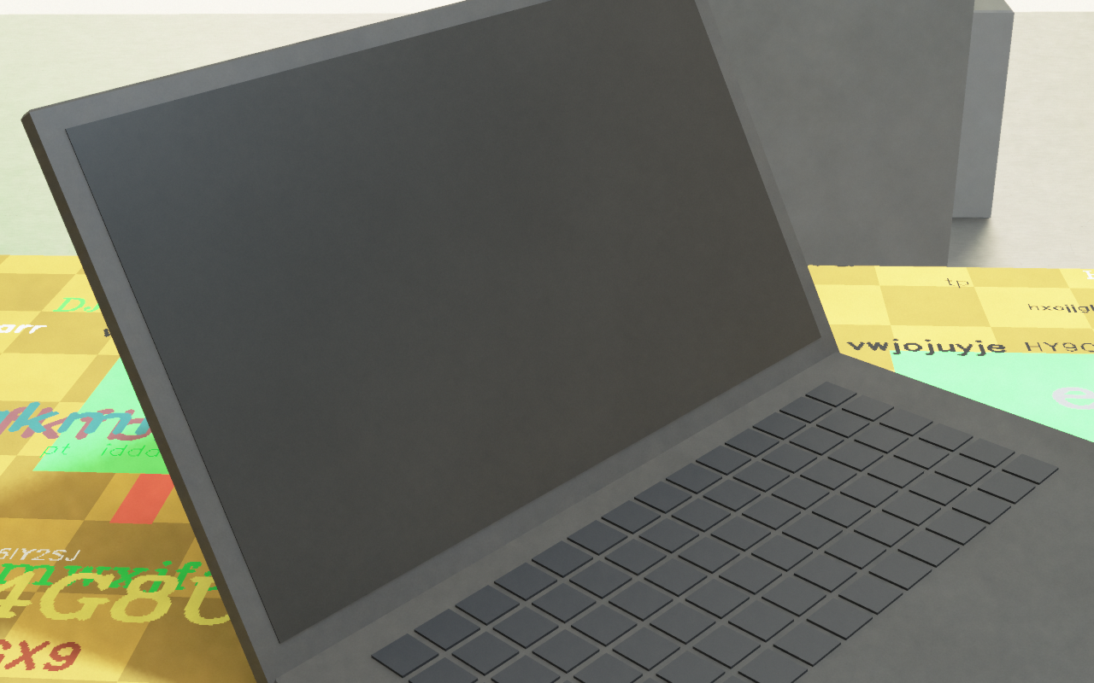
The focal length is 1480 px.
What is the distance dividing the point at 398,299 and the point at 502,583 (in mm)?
110

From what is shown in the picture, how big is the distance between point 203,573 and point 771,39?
147.5 cm

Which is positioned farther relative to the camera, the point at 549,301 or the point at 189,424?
the point at 549,301

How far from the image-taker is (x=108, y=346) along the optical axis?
0.742m

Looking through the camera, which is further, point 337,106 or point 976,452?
point 976,452

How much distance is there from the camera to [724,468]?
0.597 metres

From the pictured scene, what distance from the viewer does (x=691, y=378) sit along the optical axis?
0.628m

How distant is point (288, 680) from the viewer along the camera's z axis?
48.6cm

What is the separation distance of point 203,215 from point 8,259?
398mm

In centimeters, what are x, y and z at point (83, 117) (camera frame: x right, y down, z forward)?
(-15.0, -7.3, 47.9)

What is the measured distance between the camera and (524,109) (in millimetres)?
597

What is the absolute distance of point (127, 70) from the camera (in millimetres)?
4413

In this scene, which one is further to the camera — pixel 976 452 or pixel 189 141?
pixel 976 452

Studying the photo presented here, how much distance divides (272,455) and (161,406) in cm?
4.2

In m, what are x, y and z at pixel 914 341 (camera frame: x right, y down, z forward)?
(0.180, 0.000, 0.725)

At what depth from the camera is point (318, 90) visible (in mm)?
537

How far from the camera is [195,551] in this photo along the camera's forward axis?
0.576 metres
